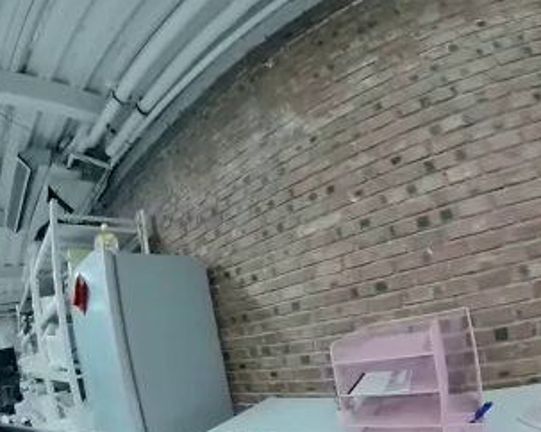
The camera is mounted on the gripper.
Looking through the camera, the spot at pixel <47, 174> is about 185 cm away.
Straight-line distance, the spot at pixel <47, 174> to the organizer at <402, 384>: 260 cm.
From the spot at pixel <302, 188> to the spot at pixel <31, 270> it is 214 cm.
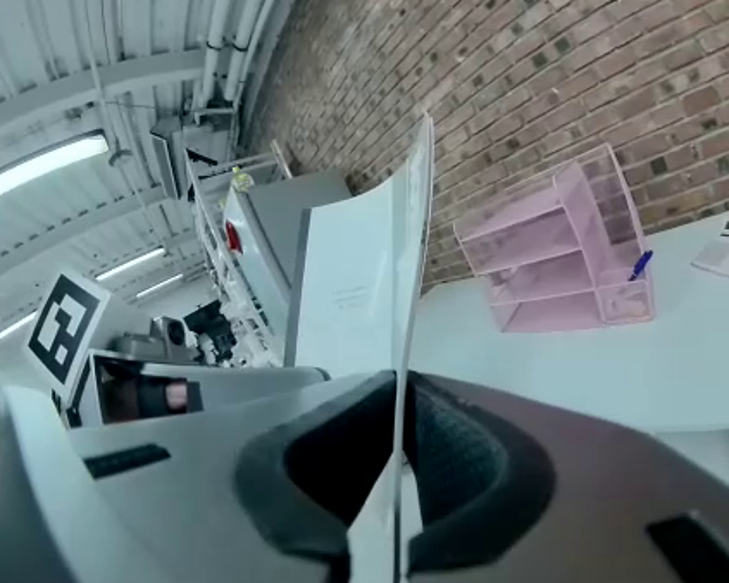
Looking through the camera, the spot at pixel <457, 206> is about 89 cm away.
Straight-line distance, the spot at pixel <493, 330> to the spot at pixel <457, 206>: 52 cm.
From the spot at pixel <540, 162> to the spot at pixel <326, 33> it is 117 cm.
